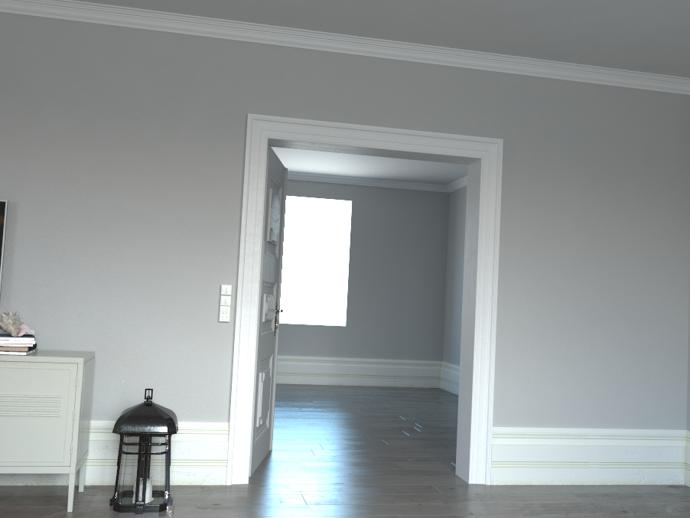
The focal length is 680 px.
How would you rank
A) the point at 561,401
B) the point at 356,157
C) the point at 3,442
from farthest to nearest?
1. the point at 356,157
2. the point at 561,401
3. the point at 3,442

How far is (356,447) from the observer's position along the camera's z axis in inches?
203

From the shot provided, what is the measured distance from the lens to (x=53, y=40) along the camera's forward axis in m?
3.89

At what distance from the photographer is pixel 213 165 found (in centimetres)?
405

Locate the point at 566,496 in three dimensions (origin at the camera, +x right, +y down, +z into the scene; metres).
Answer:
(1.33, 1.43, 4.11)

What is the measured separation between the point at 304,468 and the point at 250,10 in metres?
2.86

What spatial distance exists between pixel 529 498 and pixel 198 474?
1947mm

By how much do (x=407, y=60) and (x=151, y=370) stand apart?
2.47 m

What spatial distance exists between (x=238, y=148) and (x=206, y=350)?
1228mm

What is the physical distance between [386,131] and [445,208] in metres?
5.18

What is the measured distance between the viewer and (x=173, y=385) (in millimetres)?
3937

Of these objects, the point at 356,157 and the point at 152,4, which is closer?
the point at 152,4

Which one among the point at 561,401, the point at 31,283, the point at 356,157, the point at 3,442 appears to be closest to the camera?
the point at 3,442

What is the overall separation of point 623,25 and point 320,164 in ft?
15.7

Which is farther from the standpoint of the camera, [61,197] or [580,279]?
[580,279]

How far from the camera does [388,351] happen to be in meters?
9.04

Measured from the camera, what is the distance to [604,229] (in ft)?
15.0

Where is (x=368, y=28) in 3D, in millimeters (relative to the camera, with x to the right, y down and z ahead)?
(139, -1379, 4072)

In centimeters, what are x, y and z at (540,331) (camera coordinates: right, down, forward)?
(127, 47, 445)

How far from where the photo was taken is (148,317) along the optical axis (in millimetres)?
3926

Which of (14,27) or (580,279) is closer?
(14,27)

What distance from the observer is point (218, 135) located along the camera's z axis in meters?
4.07

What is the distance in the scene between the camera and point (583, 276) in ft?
14.9
